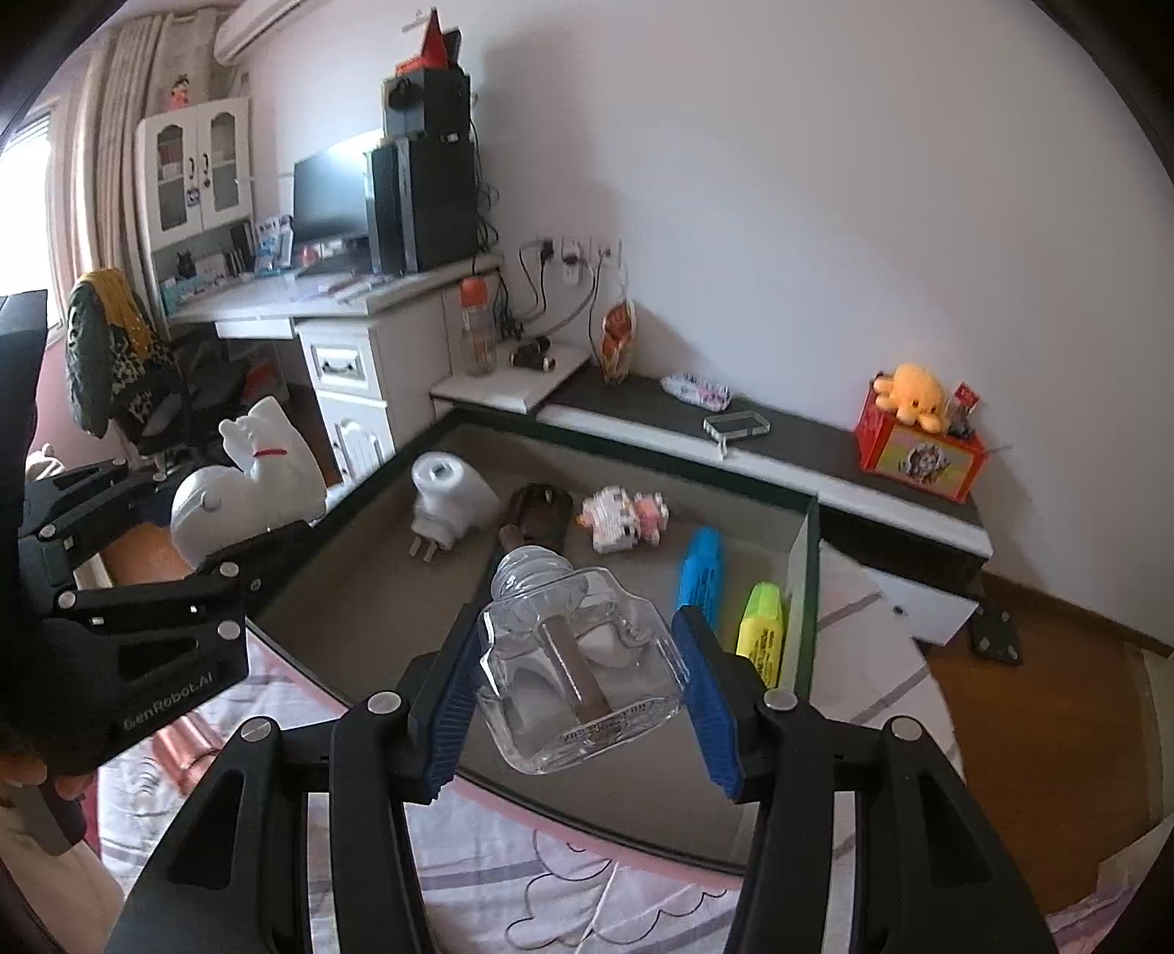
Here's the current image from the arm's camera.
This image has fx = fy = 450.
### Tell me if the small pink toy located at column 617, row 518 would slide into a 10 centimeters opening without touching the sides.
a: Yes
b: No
a

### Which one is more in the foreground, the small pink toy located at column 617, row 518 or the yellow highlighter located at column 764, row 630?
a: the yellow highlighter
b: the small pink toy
a

